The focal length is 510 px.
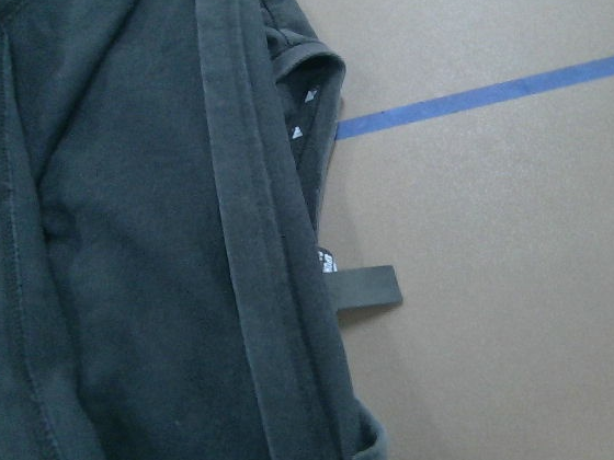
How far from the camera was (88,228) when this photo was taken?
21.5cm

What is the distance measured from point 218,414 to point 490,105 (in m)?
0.171

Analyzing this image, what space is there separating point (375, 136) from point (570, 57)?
0.313 ft

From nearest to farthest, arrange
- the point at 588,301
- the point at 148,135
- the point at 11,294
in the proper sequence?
the point at 588,301 → the point at 11,294 → the point at 148,135

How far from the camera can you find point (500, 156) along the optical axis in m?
0.213

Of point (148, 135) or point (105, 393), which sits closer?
point (105, 393)

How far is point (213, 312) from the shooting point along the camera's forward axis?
0.608 feet

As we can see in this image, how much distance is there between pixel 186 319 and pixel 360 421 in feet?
0.238

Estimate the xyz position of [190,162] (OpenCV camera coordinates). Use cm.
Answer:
(-5.1, -2.9, 22.2)

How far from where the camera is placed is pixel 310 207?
0.203m

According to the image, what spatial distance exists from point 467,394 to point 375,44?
17.0 cm

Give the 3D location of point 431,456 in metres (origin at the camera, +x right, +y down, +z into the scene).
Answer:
(0.041, 0.075, 0.166)

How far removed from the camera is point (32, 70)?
0.257 m

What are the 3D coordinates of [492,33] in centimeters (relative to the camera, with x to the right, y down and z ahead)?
(8.9, -9.4, 24.1)

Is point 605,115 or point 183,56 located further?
point 183,56

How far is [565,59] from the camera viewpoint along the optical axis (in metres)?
0.227

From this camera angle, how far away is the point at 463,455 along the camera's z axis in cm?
16.5

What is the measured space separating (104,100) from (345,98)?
0.383 ft

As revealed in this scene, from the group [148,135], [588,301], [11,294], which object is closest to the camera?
[588,301]

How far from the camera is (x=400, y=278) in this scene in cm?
19.7

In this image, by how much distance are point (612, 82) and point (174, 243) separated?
198 millimetres

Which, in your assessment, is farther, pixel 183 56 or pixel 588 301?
pixel 183 56

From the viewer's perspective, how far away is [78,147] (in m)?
0.243
